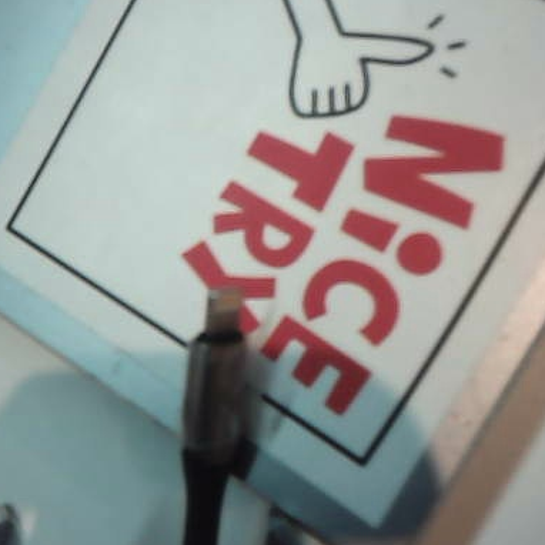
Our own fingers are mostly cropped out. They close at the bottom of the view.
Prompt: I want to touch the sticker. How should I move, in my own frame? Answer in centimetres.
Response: 3.0 cm right / 4.2 cm up / 3.7 cm forward.

